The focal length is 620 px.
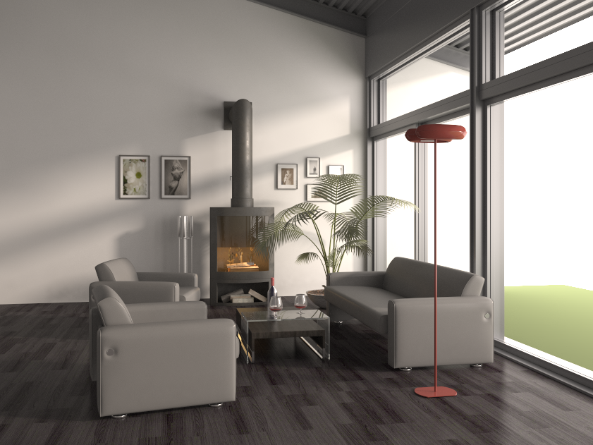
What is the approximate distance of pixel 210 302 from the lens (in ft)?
26.0

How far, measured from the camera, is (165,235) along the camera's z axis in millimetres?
8363

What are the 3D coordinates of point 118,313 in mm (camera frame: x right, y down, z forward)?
(-1088, 554, 3822)

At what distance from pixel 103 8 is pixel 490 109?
527 cm

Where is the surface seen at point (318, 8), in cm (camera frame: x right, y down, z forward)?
(31, -299, 867)

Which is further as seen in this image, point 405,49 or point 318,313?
point 405,49

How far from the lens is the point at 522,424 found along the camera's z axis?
3.64m

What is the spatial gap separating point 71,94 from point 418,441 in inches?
258

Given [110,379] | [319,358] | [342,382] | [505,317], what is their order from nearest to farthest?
[110,379] → [342,382] → [319,358] → [505,317]

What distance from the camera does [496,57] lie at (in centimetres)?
563

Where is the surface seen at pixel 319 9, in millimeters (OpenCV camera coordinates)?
(316, -2984, 8676)

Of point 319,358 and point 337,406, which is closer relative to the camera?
point 337,406

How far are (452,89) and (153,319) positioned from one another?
624 cm

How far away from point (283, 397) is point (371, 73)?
5.58 metres

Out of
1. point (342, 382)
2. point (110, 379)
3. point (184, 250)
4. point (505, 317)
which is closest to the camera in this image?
point (110, 379)

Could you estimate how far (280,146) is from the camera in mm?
8636

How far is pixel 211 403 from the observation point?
390cm

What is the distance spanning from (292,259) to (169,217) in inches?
70.2

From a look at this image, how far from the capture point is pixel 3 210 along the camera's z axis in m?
7.95

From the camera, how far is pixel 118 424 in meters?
3.64

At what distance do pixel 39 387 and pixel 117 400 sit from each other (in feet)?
3.29

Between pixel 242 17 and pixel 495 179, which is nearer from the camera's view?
pixel 495 179

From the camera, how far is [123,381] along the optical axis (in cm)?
370
